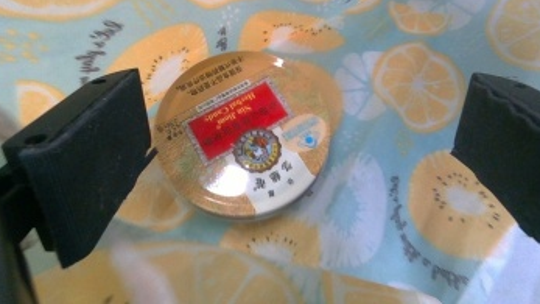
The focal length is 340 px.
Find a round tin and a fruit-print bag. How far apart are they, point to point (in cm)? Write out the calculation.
Round tin: pixel (249, 136), depth ≈ 13.1 cm
Fruit-print bag: pixel (417, 31), depth ≈ 17.5 cm
Offset in the image plane ≈ 9.8 cm
Depth offset = 17.5 − 13.1 = 4.4 cm
Distance = √(offset in the image plane² + depth offset²) = √(9.8² + 4.4²) = 10.7 cm
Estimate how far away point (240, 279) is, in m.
0.13
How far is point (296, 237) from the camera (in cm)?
13.5
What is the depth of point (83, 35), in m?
0.17
